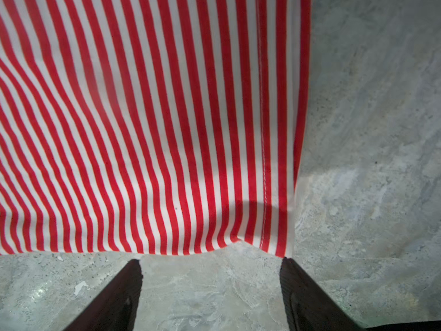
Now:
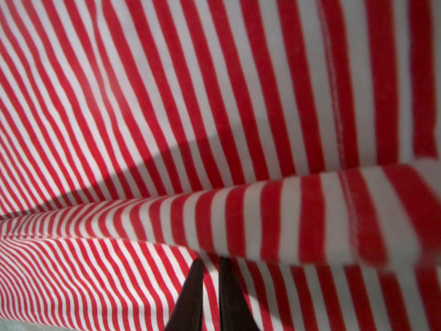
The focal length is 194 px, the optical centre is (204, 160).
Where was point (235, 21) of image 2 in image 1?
out of view
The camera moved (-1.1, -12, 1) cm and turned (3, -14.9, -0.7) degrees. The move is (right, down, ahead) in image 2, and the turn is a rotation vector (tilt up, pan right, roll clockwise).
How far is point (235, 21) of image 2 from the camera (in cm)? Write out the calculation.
Same point in image 1: out of view, so can't triangulate
Depth ≈ 6.4 cm
